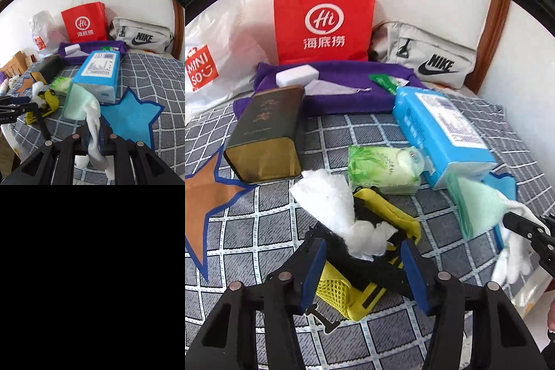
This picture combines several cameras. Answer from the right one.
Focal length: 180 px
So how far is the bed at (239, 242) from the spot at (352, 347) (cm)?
14.4
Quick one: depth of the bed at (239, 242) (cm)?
13.0
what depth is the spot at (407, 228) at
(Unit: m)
0.144
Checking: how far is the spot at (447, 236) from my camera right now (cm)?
16.8
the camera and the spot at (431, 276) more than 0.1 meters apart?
nope
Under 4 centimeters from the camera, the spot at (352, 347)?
nope
